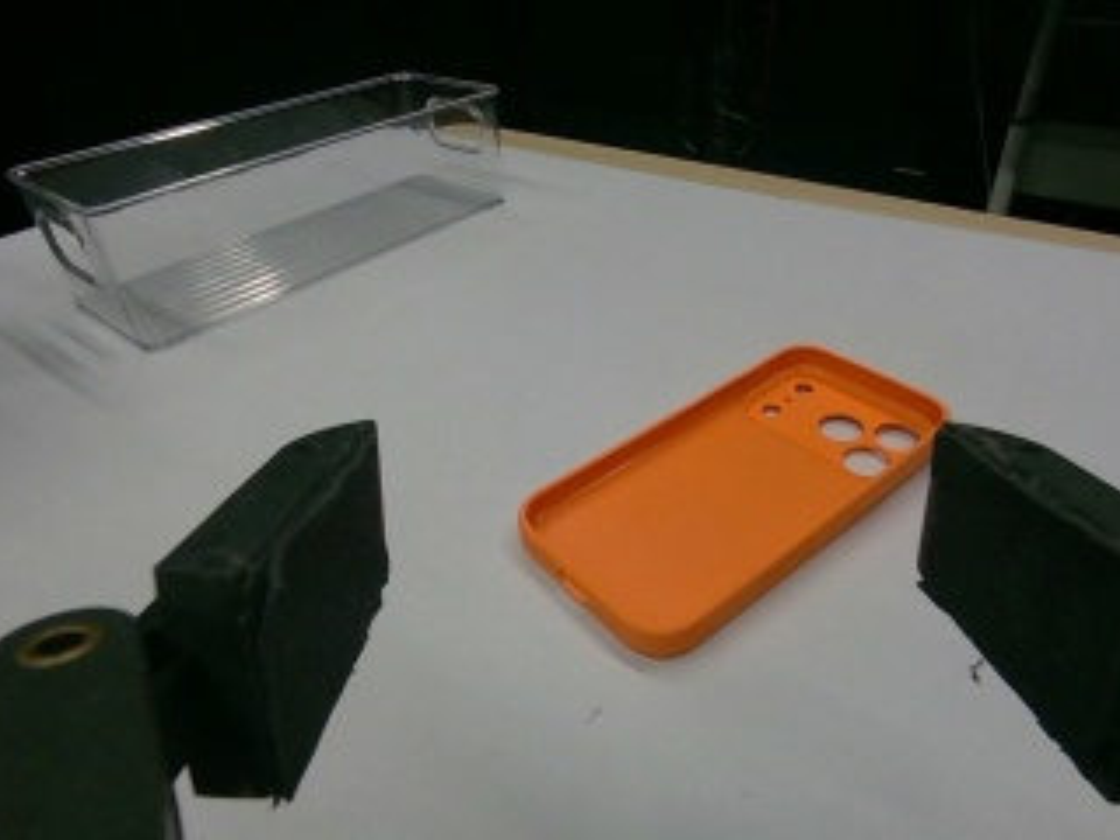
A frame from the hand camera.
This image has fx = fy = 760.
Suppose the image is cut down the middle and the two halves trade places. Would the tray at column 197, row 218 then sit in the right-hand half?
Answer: yes
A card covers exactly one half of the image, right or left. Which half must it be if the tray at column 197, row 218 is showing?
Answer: right
